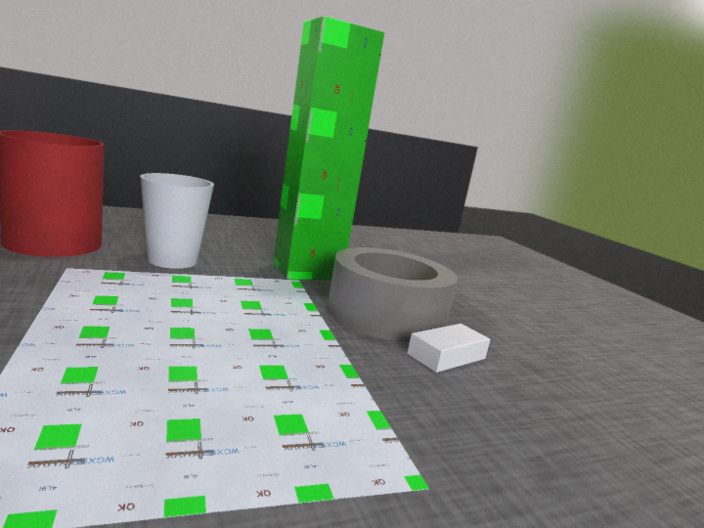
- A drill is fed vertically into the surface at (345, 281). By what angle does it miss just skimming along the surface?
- 0 degrees.
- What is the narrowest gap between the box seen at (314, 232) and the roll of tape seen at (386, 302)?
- 4 centimeters.
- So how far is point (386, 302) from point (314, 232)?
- 14 centimeters.
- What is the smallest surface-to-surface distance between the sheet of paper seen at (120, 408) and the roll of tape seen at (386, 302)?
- 1 centimeter.
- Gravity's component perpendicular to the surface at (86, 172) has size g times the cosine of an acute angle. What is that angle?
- 90 degrees.
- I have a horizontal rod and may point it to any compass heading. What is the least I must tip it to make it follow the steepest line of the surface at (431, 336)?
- 0 degrees.
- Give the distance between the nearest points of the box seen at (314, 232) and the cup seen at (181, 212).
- 7 centimeters.
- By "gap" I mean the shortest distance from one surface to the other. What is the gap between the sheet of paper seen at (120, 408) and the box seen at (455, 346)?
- 5 centimeters.
